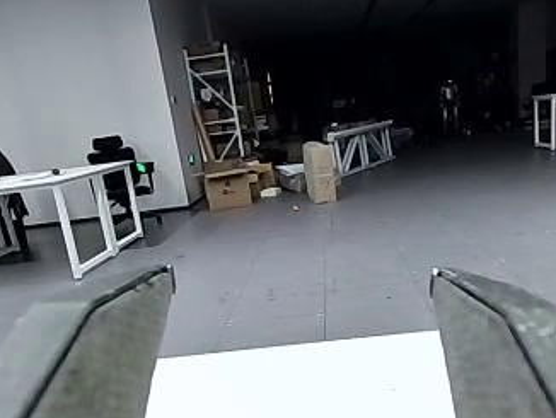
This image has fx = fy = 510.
- the surface at (278, 400) vs the surface at (275, 354), which is further away
Options: the surface at (278, 400) | the surface at (275, 354)
- the surface at (275, 354)
- the surface at (413, 408) vs the surface at (104, 306), which is further away
Options: the surface at (413, 408) | the surface at (104, 306)
- the surface at (413, 408)
- the surface at (142, 343) vs the surface at (60, 345), which is further away
Options: the surface at (142, 343) | the surface at (60, 345)
- the surface at (142, 343)
- Depth of the surface at (464, 381) from the viewer?
Options: 4.0 cm | 8.0 cm | 2.0 cm | 1.0 cm
- 8.0 cm
